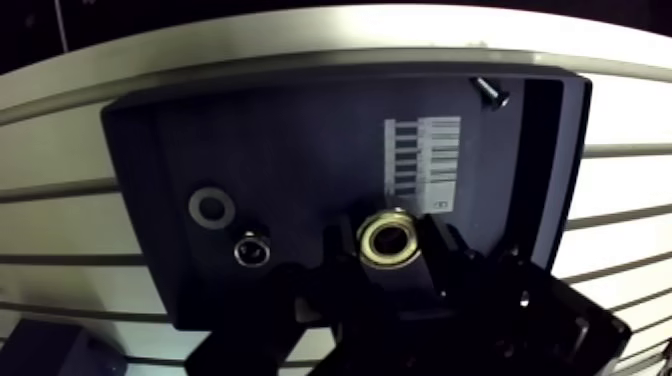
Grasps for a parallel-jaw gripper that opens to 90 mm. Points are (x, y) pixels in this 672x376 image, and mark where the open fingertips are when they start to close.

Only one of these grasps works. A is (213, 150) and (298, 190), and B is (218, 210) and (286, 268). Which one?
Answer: B

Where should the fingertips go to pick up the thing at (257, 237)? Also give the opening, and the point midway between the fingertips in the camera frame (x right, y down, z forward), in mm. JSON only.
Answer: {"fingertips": [[216, 232], [292, 250]], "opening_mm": 39, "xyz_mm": [-34, 25, 190]}

